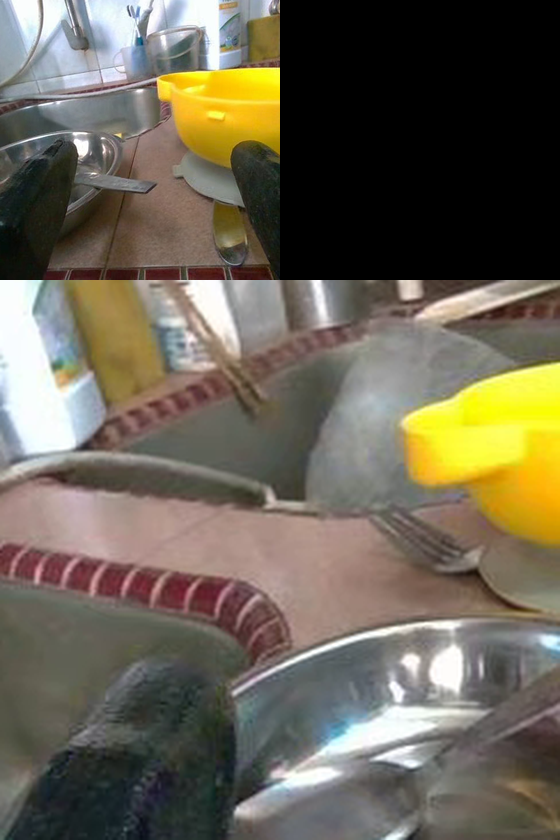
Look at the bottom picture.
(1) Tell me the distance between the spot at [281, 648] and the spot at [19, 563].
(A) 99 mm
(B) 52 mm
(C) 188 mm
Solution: (C)
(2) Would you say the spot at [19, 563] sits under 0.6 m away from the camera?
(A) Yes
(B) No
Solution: (A)
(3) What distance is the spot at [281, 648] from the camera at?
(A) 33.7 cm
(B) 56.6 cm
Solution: (A)
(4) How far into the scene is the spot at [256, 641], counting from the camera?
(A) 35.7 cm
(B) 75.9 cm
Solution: (A)
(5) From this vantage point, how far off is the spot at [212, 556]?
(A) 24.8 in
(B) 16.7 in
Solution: (B)
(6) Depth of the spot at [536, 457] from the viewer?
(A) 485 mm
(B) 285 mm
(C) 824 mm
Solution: (B)
